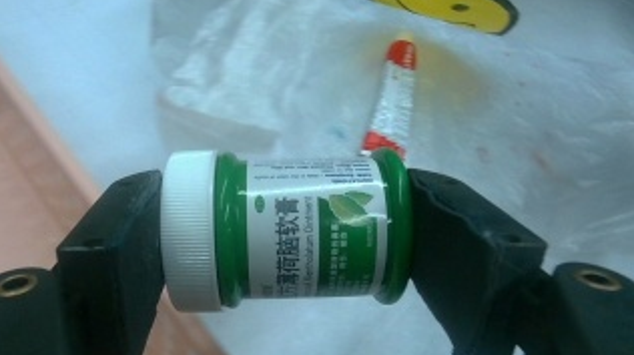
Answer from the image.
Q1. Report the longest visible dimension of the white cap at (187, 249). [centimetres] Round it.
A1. Approximately 3cm

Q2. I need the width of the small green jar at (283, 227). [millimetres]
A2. Approximately 29mm

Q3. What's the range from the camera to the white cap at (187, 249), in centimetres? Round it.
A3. Approximately 9cm

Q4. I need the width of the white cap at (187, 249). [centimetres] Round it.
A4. Approximately 1cm

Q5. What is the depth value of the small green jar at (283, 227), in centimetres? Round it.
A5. Approximately 9cm

